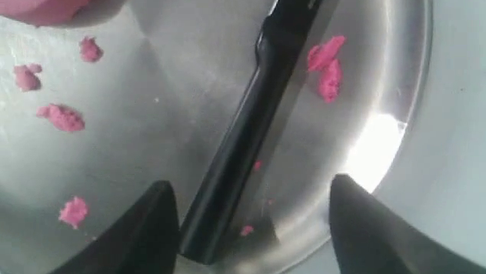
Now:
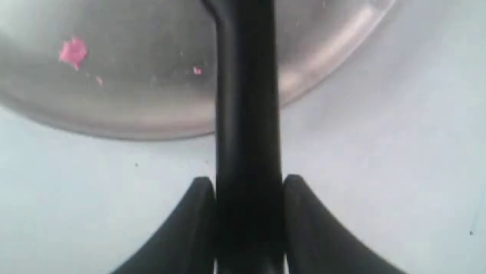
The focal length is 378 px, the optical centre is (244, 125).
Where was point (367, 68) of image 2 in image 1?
hidden
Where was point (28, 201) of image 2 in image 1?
out of view
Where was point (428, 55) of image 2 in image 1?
[427, 224]
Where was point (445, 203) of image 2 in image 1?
out of view
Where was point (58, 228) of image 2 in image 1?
out of view
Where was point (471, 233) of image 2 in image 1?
out of view
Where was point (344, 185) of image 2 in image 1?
out of view
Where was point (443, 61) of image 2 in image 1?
[442, 230]
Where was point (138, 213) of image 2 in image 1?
out of view
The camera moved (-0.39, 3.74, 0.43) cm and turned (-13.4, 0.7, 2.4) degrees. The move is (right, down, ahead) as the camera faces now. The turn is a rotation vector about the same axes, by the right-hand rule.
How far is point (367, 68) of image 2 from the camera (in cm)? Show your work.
In image 1: hidden, so can't triangulate
Depth ≈ 20.6 cm
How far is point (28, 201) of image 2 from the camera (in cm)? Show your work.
In image 1: out of view, so can't triangulate
Depth ≈ 21.4 cm
